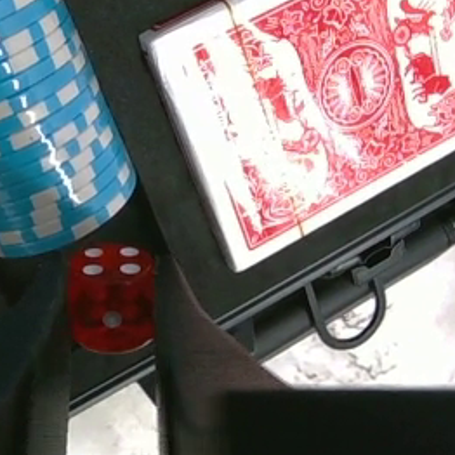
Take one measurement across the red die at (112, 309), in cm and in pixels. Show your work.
Real size ≈ 2.3 cm
Endpoints: (112, 243), (112, 353)
Size in the image = 353 - 243 = 110 px
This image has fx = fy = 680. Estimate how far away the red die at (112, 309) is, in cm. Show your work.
Depth = focal length × real size / size in the image = 680 × 2.3 / 110 = 14.2 cm
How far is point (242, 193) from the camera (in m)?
0.165
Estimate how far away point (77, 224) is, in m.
0.141
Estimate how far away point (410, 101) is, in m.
0.173
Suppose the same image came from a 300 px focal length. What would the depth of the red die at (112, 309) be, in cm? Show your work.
Depth = focal length × real size / size in the image = 300 × 2.3 / 110 = 6.3 cm
